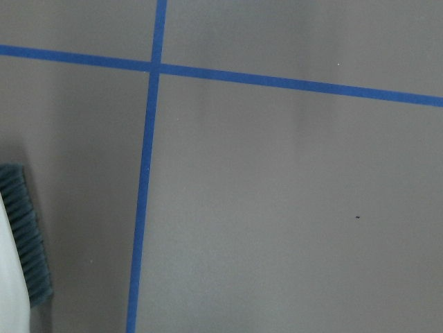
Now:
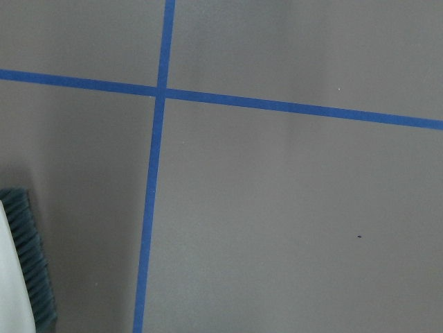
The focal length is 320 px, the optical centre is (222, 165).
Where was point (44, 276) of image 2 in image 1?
[40, 252]
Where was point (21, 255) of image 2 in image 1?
[15, 230]
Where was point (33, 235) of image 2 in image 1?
[28, 211]
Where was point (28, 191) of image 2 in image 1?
[23, 167]
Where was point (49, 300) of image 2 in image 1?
[44, 275]
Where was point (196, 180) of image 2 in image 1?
[192, 158]
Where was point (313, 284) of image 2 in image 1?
[311, 267]
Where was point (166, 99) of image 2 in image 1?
[160, 75]
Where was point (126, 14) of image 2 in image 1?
out of view
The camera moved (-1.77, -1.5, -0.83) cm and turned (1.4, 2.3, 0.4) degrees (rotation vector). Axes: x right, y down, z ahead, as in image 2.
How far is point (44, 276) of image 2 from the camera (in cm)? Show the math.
In image 1: (40, 252)
Lens distortion: small
With the camera's turn undone = (40, 252) rotated by (-1.4, -2.3, -0.4) degrees = (22, 264)
Disparity in x = 22 - 44 = -22 px
Pixels from centre = 22 - 222 = -200 px
Depth = (focal length · move right - pixels from centre · move ahead) / disparity = (320 · (-1.77) - (-200) · (-0.83)) / (-22) = (-566.4 - 166) / (-22) = -732.4 / (-22) = 33.3 cm
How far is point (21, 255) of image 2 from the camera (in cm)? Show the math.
In image 1: (15, 230)
Lens distortion: small
With the camera's turn undone = (15, 230) rotated by (-1.4, -2.3, -0.4) degrees = (-4, 242)
Disparity in x = -4 - 21 = -25 px
Pixels from centre = -4 - 222 = -226 px
Depth = (focal length · move right - pixels from centre · move ahead) / disparity = (320 · (-1.77) - (-226) · (-0.83)) / (-25) = (-566.4 - 187.58) / (-25) = -753.98 / (-25) = 30.2 cm
